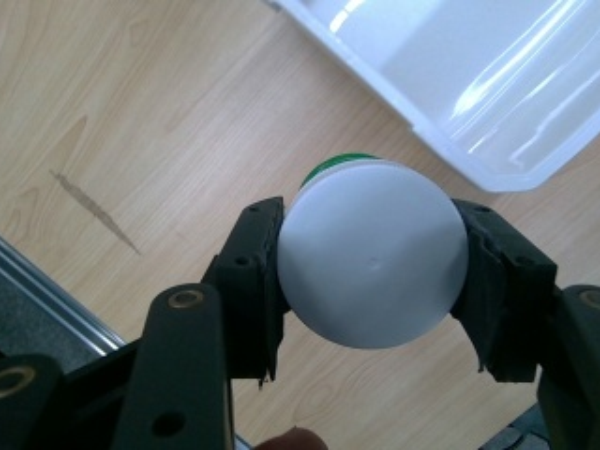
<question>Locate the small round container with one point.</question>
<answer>(372, 265)</answer>
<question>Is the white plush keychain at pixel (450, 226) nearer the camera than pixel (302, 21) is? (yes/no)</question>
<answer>No white plush keychain visible.</answer>
